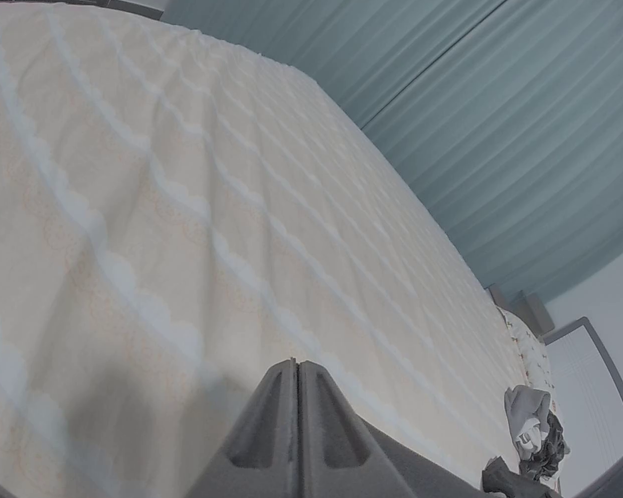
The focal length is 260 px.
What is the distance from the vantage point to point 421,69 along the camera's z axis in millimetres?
1117

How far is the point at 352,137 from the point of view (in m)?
0.822

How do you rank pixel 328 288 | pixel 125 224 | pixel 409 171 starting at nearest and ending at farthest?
pixel 125 224 → pixel 328 288 → pixel 409 171

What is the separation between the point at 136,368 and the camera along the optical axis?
10.8 centimetres

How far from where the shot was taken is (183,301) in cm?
14.5

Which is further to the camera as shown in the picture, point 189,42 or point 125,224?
point 189,42

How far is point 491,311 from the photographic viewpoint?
3.417 ft

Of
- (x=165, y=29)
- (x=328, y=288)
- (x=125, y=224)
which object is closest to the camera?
(x=125, y=224)

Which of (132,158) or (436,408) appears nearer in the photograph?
(132,158)

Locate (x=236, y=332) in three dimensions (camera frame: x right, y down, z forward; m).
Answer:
(-0.049, 0.055, 0.163)

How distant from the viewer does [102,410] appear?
86 millimetres

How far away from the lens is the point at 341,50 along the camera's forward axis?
118.5 centimetres

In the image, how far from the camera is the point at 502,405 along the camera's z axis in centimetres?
51.5

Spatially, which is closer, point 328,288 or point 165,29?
point 328,288

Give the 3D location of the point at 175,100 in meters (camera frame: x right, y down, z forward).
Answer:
(-0.154, -0.169, 0.246)

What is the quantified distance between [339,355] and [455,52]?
153.0cm

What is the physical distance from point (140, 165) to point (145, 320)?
0.397ft

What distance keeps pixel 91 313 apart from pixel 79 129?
5.85 inches

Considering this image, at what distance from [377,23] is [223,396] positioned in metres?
1.623

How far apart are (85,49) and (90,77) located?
0.056 metres

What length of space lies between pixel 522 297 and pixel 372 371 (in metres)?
1.933

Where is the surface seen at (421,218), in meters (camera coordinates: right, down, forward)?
(0.389, -0.103, 0.880)

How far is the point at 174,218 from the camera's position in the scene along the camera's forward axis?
0.170 metres
